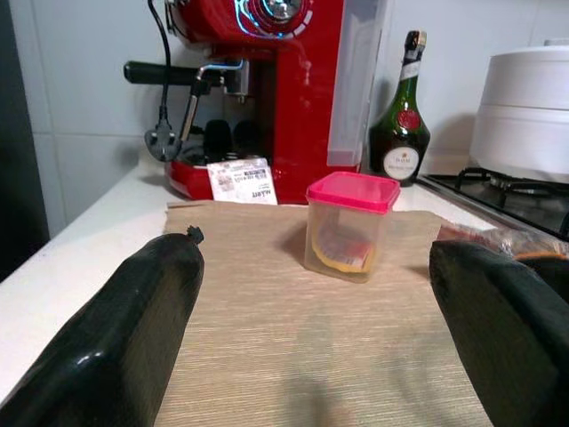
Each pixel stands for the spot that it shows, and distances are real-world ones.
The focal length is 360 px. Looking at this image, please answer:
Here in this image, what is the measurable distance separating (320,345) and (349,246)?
8.8cm

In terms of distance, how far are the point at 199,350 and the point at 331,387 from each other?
0.226 ft

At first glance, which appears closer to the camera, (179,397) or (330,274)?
(179,397)

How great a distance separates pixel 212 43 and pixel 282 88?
0.091m

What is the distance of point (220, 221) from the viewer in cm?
36.0

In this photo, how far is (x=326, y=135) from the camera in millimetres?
433

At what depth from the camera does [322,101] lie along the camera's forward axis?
1.370 feet

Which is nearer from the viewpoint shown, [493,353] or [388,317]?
[493,353]

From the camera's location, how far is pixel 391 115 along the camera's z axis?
0.571 metres

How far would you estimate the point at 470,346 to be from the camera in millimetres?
82

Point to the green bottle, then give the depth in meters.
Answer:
[399, 120], 0.563 meters

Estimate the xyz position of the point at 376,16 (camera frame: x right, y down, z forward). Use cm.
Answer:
(10.3, -23.0, 41.7)

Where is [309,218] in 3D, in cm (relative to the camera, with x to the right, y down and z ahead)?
(1.7, 0.3, 27.2)

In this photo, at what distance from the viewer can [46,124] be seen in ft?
1.806

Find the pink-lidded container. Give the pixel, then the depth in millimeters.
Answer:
(350, 225), 261 millimeters

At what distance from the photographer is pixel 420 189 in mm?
583

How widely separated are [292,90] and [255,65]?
0.068 meters

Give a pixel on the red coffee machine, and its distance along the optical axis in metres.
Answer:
(276,88), 0.414 metres

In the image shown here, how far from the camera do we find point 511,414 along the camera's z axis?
0.069m

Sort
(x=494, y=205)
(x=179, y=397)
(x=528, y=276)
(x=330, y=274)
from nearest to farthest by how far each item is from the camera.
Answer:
(x=528, y=276) → (x=179, y=397) → (x=330, y=274) → (x=494, y=205)
